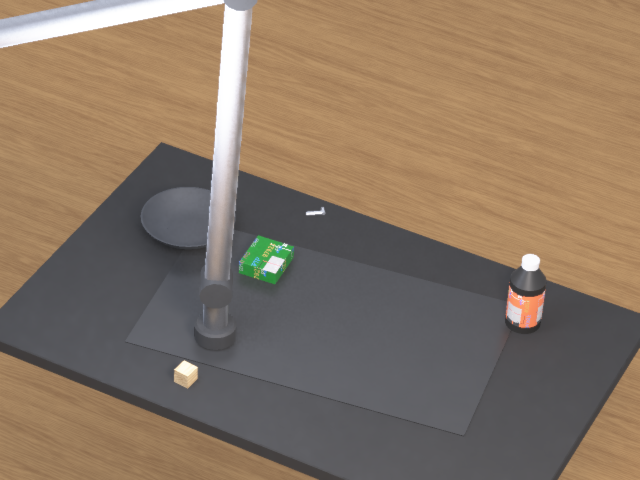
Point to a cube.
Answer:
[185,374]

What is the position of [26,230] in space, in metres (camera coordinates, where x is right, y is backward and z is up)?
(-0.710, -5.685, 0.023)

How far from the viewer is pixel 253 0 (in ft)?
11.732

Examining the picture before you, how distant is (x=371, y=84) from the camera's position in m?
6.210

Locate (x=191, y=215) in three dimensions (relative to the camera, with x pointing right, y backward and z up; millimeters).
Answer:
(-235, -4303, 45)

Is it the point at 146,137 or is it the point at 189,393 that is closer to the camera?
the point at 189,393

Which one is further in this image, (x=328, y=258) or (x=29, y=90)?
(x=29, y=90)

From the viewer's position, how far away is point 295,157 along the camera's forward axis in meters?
5.953

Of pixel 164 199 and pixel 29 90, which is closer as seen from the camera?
pixel 164 199

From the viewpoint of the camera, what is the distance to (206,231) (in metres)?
4.269

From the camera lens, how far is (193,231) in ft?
14.002

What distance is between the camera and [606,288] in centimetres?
561.3

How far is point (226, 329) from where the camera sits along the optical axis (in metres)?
4.021

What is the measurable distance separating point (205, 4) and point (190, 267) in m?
0.732

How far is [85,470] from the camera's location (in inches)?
199.68

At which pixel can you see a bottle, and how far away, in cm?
(526, 296), 404.3 cm

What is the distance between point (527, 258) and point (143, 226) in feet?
2.304

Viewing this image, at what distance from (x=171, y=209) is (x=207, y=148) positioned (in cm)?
167.1

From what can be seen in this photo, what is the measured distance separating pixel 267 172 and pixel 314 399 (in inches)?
78.83
